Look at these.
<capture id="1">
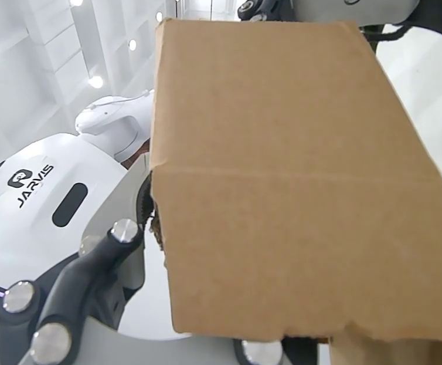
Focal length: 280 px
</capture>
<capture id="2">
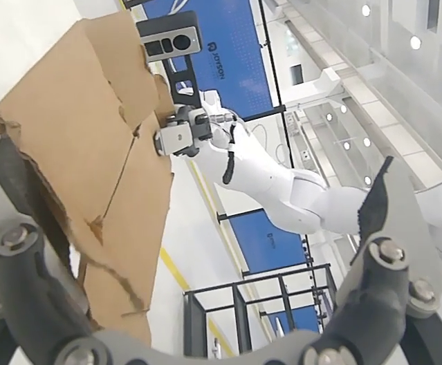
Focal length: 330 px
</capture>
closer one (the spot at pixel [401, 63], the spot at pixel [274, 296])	spot at pixel [274, 296]
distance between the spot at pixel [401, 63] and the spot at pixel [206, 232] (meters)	4.694
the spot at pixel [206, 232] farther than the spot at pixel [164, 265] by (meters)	1.371
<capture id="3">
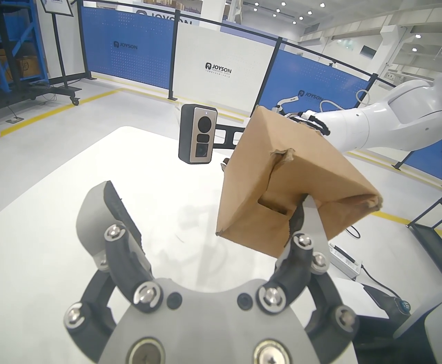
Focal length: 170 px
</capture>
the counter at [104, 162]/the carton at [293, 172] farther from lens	counter
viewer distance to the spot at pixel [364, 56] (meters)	3.523
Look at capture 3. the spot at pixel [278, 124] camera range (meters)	0.137
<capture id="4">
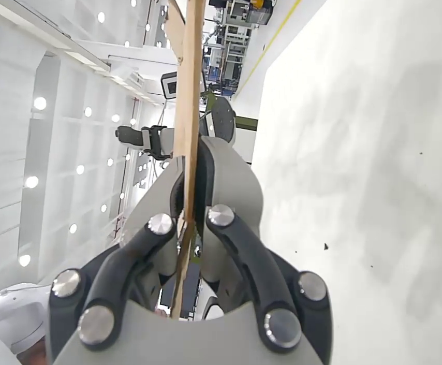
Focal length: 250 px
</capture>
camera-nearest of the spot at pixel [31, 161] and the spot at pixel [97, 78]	spot at pixel [31, 161]
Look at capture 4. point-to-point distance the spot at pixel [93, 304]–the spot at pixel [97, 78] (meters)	6.620
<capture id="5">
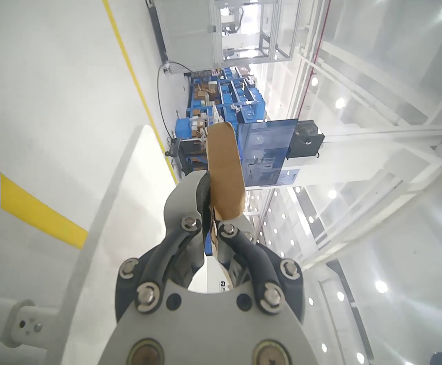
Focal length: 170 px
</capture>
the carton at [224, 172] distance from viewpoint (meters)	0.127
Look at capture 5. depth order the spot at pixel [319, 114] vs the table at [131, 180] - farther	spot at pixel [319, 114]
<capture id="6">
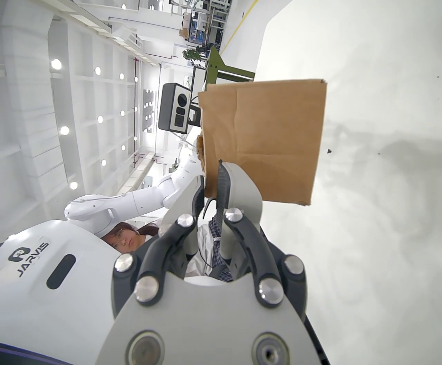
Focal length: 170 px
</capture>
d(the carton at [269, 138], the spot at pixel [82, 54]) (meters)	5.950
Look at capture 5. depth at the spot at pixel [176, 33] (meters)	2.233
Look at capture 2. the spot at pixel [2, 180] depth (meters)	0.089
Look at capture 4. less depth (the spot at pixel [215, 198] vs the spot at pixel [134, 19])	spot at pixel [215, 198]
